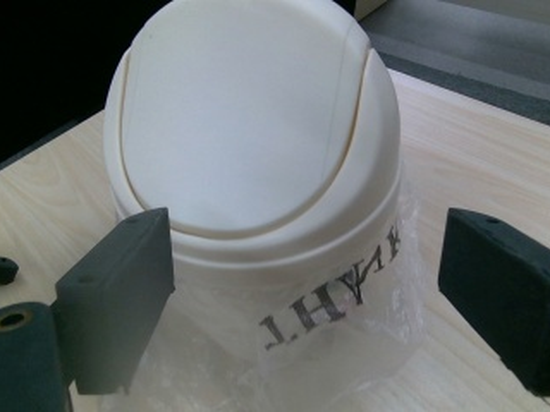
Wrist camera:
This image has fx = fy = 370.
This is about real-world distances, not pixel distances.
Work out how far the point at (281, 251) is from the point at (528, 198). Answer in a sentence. They're about 26.3 centimeters apart.
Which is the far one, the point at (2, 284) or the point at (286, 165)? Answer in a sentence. That's the point at (2, 284).
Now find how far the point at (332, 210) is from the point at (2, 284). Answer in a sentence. I'd say 30.1 centimeters.
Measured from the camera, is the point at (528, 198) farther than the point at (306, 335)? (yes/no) yes
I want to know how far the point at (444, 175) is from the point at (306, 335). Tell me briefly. Around 22.8 centimeters, point to point.
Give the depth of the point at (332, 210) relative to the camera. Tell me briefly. About 12.8 centimeters from the camera.
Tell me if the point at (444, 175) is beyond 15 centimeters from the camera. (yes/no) yes
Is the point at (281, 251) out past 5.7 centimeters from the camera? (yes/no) yes
